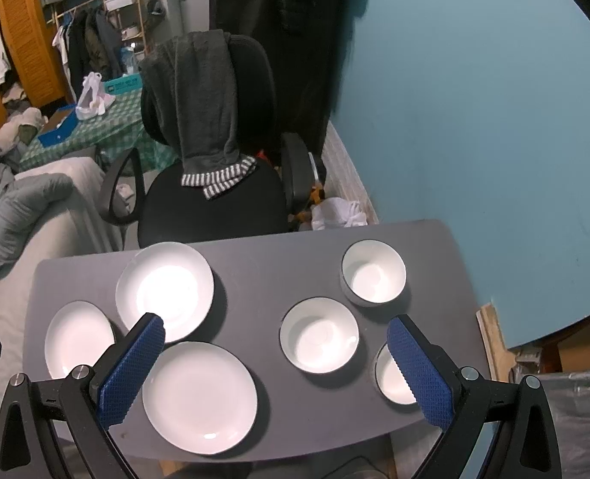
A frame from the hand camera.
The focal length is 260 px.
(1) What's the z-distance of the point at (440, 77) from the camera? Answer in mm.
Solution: 419
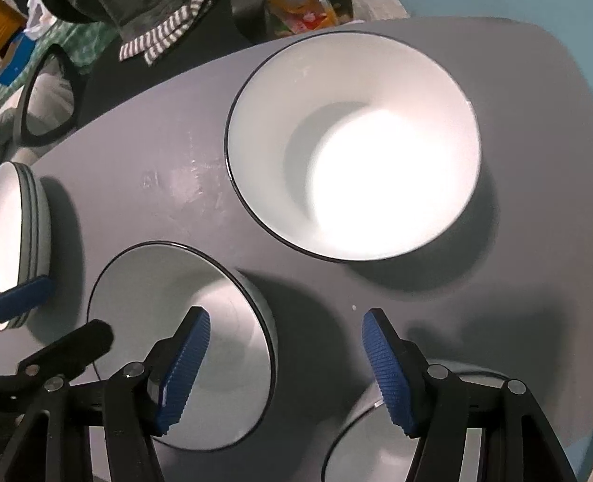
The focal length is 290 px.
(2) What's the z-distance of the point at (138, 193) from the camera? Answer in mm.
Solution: 186
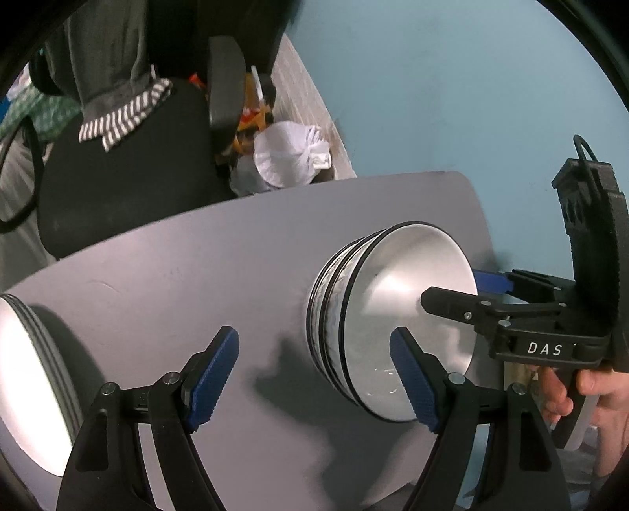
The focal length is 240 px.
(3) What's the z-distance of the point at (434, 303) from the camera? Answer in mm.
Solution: 135
